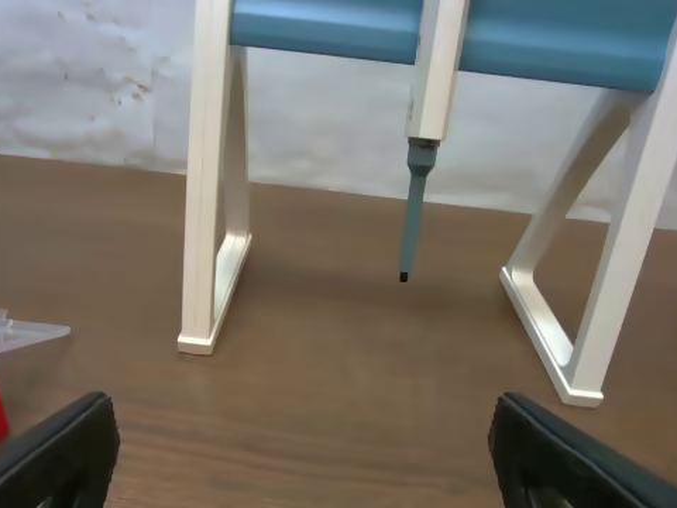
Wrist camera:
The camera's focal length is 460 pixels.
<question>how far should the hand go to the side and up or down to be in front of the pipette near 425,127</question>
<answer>Right: 6.4 cm and up: 1.5 cm</answer>
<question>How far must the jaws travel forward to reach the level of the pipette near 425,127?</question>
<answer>19.2 cm</answer>
